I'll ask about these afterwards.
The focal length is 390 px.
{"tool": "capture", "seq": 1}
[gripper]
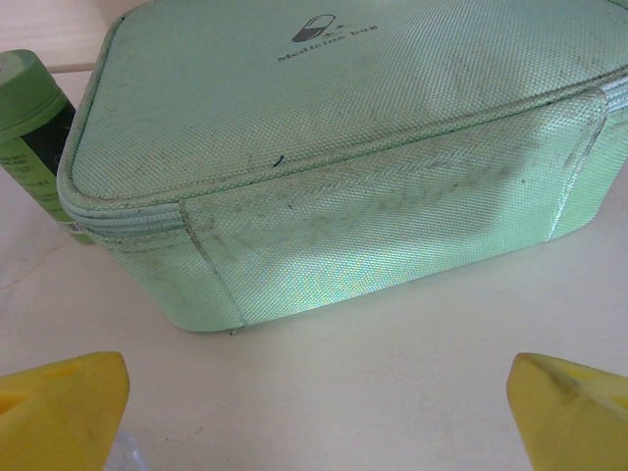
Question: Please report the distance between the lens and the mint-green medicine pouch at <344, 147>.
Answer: ~13.9 centimeters

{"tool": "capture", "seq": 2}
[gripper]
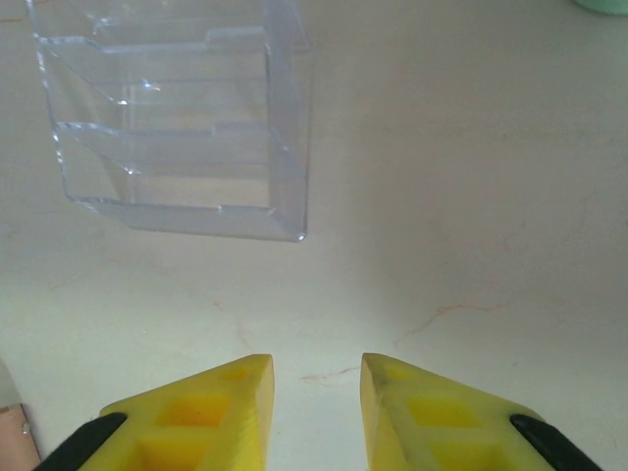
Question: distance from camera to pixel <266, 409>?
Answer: ~8.5 centimeters

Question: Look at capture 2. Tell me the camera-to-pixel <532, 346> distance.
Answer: ~17.9 centimeters

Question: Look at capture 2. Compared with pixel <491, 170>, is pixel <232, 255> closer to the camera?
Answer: no

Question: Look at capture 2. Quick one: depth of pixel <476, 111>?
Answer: ~17.3 centimeters

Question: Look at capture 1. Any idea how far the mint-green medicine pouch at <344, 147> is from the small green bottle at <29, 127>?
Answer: ~16.4 centimeters

